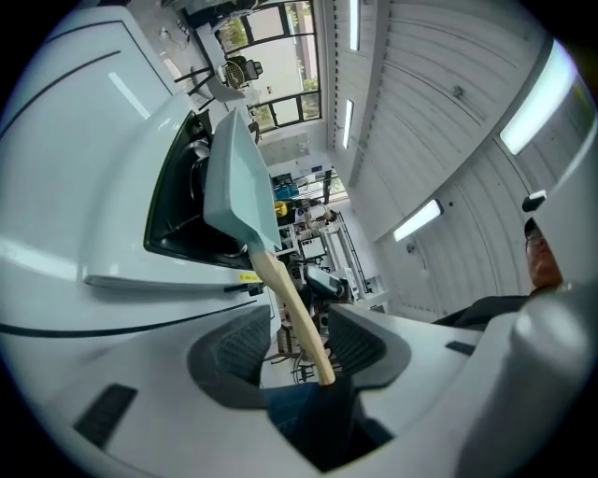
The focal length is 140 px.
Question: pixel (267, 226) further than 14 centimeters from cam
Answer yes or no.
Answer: Yes.

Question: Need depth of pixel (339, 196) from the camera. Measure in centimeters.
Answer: 387.1 centimeters.

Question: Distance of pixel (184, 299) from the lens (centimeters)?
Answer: 15.6 centimeters.

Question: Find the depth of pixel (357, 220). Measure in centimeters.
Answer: 366.9 centimeters.

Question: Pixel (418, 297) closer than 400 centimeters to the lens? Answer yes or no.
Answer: Yes.

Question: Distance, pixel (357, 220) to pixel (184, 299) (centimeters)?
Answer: 395.6 centimeters.

